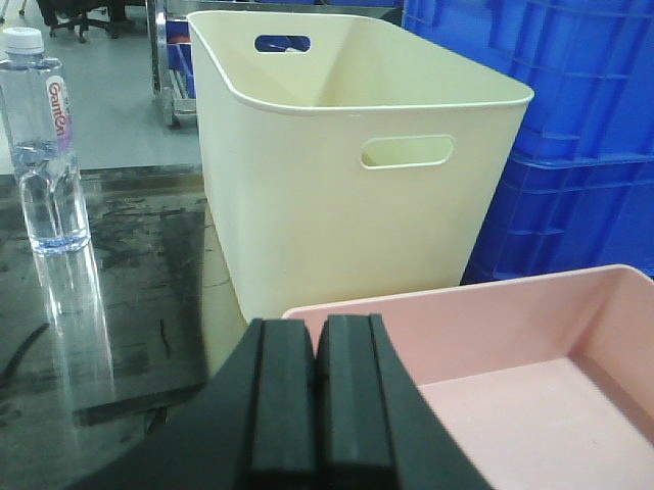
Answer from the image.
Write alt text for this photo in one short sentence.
Plastic bins and a bottle seen from a gripper-mounted camera.
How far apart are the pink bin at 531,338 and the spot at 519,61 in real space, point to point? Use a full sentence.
From the pink bin at 531,338 to the spot at 519,61 it is 24 cm.
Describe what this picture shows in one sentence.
A robot's dark gripper reaches in from the bottom edge near an empty pink bin and a cream bin, with a clear water bottle on a shiny dark surface to the left and blue plastic containers behind on the right.
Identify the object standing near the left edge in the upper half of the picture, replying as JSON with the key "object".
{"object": "clear plastic water bottle"}
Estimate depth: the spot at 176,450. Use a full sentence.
From the lens, the spot at 176,450 is about 7 cm away.
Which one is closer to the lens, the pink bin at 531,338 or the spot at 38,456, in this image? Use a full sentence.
Of the spot at 38,456 and the pink bin at 531,338, the one nearer the lens is the spot at 38,456.
